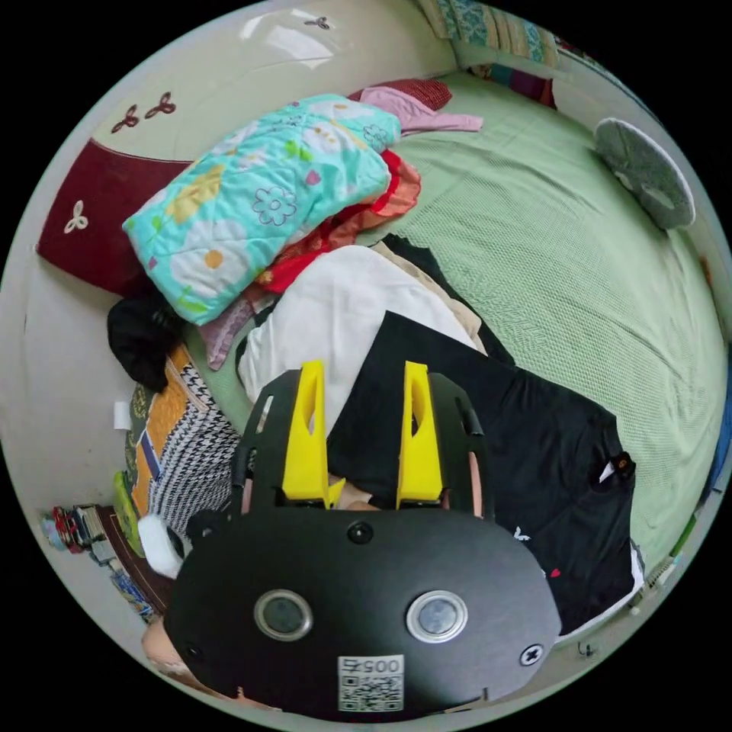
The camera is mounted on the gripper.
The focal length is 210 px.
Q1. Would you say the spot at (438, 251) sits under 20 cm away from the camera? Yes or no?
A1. No.

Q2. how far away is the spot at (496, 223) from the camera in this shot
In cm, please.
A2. 32.1 cm.

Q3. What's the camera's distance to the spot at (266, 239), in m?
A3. 0.290 m.

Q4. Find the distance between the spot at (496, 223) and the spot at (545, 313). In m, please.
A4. 0.207 m.

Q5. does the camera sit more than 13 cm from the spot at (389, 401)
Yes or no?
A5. Yes.

